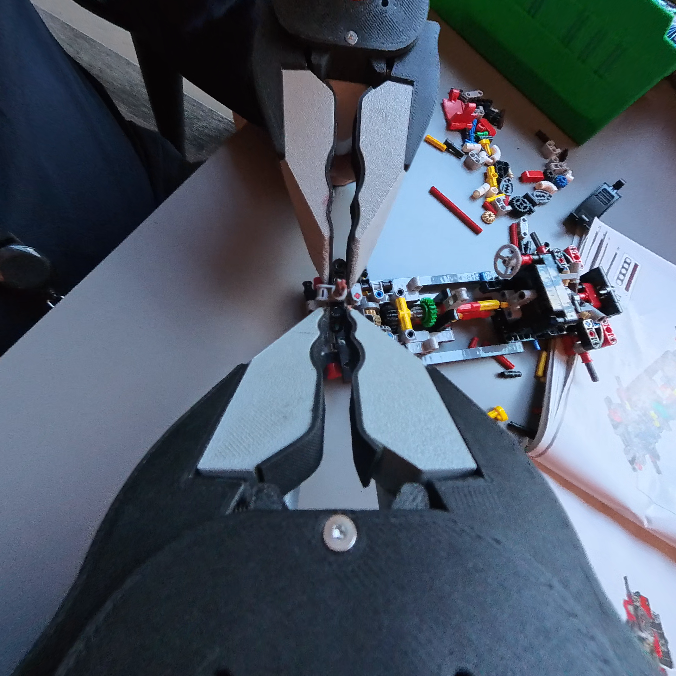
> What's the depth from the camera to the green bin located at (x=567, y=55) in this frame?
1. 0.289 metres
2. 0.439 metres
1
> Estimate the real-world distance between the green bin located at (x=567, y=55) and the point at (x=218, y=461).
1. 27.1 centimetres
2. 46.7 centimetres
2
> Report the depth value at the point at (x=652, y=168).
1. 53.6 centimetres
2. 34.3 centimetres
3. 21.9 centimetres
2
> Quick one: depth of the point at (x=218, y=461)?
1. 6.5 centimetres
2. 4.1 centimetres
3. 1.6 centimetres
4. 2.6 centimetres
1
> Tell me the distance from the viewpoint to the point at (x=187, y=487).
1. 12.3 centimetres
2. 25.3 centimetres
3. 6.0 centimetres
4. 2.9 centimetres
3
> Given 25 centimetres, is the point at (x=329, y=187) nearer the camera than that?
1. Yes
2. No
1
